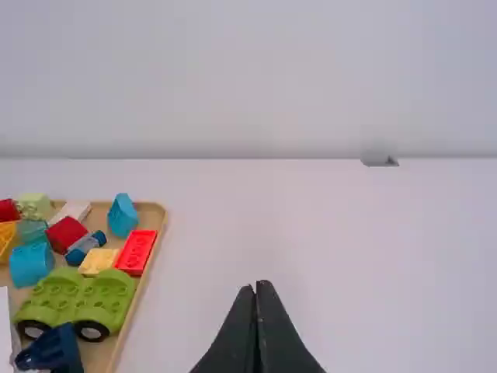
Right now, the pale yellow block at pixel x=98, y=262 is 28.4 centimeters from the gripper tips.
From the fingertips, the distance to the flat red block at pixel x=137, y=252 comes to 28.3 centimeters.
